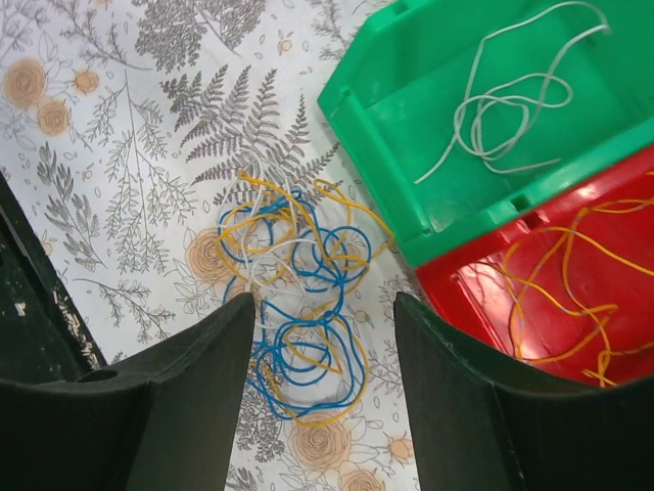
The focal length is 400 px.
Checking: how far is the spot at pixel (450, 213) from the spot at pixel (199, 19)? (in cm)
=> 23.3
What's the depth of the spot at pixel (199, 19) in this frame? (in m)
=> 0.299
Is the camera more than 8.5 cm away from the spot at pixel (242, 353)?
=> Yes.
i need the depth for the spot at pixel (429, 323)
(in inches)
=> 4.3
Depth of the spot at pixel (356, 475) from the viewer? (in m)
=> 0.265
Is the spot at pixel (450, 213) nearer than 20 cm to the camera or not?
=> No.
